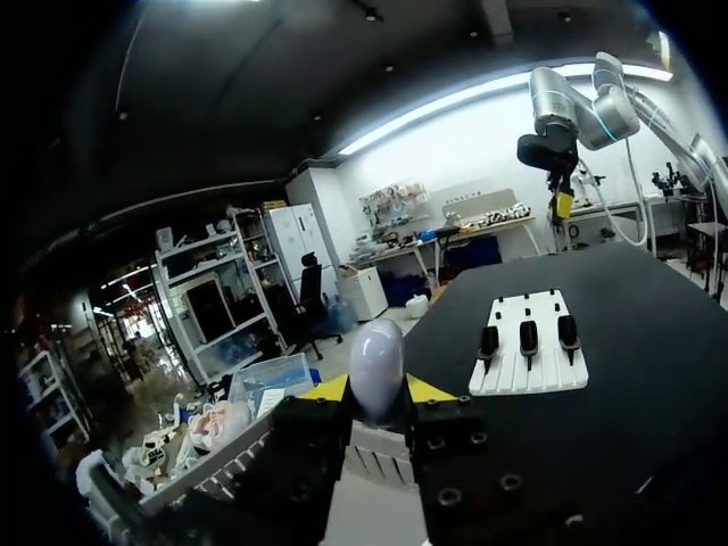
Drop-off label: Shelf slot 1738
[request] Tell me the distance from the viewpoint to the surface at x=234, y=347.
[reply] approx. 2.54 m
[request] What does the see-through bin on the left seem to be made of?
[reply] Clear plastic
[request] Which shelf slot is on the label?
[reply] 1738
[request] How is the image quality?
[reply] Wide-angle distortion with dark edges
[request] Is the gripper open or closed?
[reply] Closed around an object
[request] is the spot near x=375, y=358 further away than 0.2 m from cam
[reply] no
